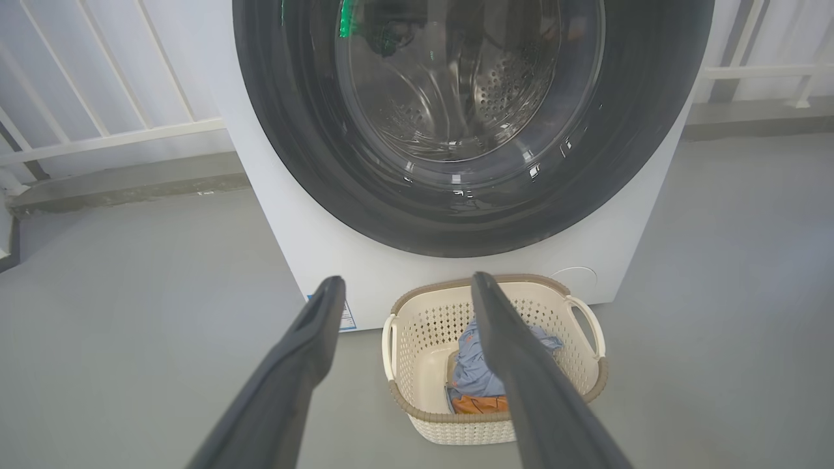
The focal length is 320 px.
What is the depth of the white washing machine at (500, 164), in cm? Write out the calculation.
Real size ≈ 57.1 cm
Edges: (244, 164), (668, 164)
Size in the image = 668 - 244 = 424 px
Distance = focal length × real size / size in the image = 320 × 57.1 / 424 = 43.1 cm
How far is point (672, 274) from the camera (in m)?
0.669
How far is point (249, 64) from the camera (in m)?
0.320
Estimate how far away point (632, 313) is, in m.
0.603
